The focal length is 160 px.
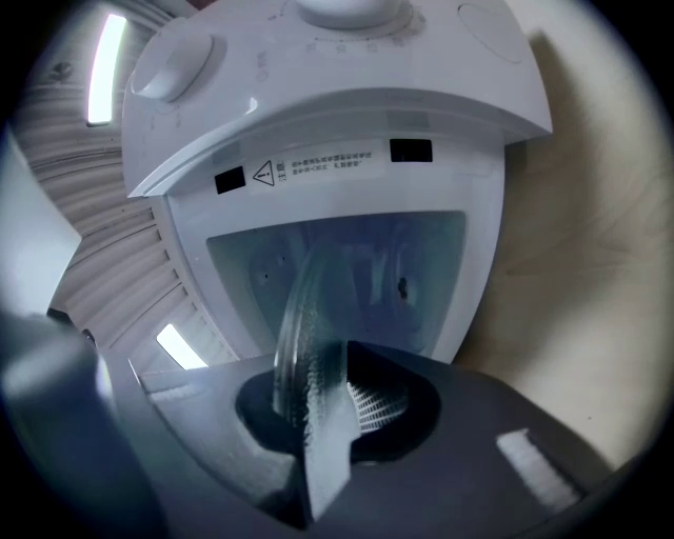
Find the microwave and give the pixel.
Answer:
(338,138)

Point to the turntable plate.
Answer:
(299, 333)

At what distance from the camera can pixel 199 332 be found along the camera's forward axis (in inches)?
60.99

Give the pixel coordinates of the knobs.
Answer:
[174,64]
